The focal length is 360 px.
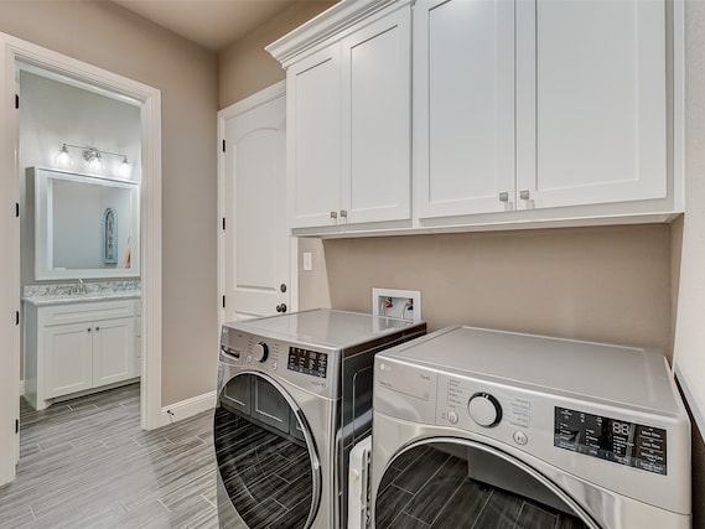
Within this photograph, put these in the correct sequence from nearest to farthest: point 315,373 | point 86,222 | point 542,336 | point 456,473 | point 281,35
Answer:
point 456,473 → point 315,373 → point 542,336 → point 281,35 → point 86,222

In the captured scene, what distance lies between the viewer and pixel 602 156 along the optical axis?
1.02m

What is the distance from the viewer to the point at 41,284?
10.5 feet

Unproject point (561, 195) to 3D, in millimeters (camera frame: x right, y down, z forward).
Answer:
(612, -204, 1080)

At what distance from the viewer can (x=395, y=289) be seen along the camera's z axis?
5.99 ft

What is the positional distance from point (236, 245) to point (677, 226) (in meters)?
2.48

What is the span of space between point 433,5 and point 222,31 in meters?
1.89

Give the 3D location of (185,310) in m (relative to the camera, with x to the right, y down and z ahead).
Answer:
(-1.28, 0.35, 2.67)

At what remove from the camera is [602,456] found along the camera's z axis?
0.69 m

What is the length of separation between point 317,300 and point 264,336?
0.87 meters

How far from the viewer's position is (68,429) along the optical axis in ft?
8.03

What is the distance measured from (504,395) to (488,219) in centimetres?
64

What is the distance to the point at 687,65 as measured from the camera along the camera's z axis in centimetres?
87

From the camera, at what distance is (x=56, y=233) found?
3.27 meters

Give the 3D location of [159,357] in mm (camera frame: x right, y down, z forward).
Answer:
(-1383, 663, 2484)

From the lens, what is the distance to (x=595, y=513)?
0.68 meters

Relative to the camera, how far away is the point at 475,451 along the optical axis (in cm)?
82

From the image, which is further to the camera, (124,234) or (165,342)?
(124,234)

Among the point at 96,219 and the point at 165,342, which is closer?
the point at 165,342

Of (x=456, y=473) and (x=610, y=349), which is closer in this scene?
(x=456, y=473)

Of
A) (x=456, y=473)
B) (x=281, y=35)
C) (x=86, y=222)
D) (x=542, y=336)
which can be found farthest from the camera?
(x=86, y=222)

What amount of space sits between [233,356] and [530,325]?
1.17 meters

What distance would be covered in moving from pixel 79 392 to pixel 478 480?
11.4ft
